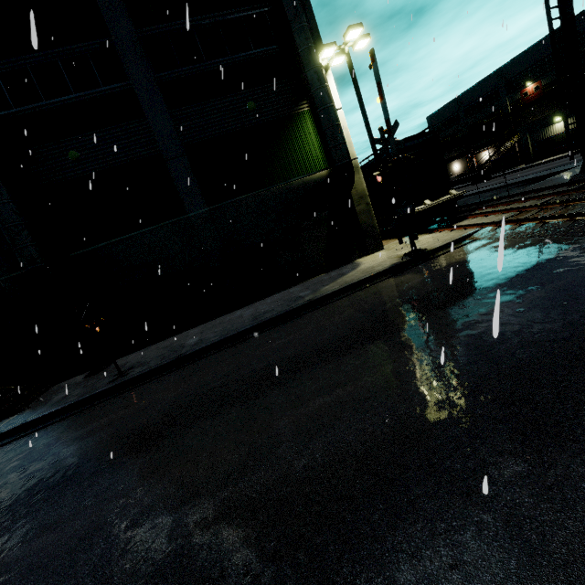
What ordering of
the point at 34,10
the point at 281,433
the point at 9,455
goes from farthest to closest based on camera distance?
the point at 34,10 > the point at 9,455 > the point at 281,433

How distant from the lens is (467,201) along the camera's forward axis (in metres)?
27.7

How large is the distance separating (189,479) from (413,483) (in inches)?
126

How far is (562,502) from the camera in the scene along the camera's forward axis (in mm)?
2479

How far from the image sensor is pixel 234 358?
28.6 ft

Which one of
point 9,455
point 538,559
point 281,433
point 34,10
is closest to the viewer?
point 538,559

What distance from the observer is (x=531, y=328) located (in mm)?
4941

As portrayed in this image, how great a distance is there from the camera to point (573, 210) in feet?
33.6

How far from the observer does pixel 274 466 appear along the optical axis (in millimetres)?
4031

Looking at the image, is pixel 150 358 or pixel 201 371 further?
pixel 150 358

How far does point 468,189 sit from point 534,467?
43.8 m

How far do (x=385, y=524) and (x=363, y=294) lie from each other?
7.91 metres

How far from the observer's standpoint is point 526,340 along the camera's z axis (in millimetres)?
4684

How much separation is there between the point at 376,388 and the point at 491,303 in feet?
11.4

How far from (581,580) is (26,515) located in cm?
740

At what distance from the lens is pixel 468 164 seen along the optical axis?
179 ft

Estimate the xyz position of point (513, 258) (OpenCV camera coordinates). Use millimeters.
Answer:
(6362, -988, 8430)

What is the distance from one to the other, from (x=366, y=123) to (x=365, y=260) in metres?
6.71

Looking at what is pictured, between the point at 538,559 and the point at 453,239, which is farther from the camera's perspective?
the point at 453,239

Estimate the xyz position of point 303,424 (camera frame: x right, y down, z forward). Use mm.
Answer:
(182, 2108, 4668)

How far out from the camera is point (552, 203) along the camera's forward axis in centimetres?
1150

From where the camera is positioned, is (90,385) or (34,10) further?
(34,10)

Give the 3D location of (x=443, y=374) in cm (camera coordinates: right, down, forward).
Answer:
(239, 129, 462)
